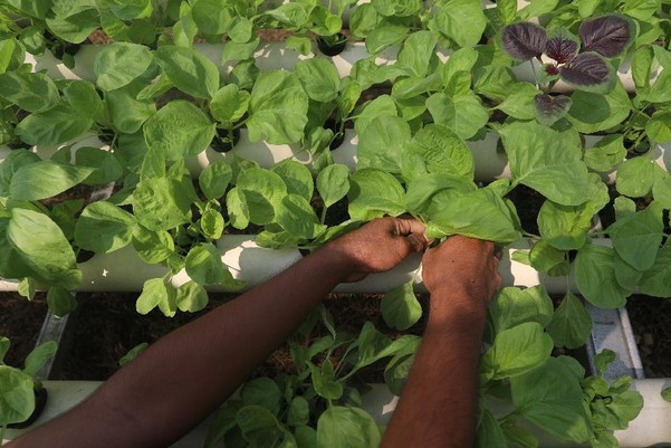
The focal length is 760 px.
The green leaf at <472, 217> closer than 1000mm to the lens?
Yes.

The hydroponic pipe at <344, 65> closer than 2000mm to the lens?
Yes.

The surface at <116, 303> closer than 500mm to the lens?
No.

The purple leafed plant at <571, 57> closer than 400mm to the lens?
No.

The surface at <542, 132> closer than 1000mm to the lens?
Yes.

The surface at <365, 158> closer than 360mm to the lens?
No.

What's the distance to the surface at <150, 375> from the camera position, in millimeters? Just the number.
763

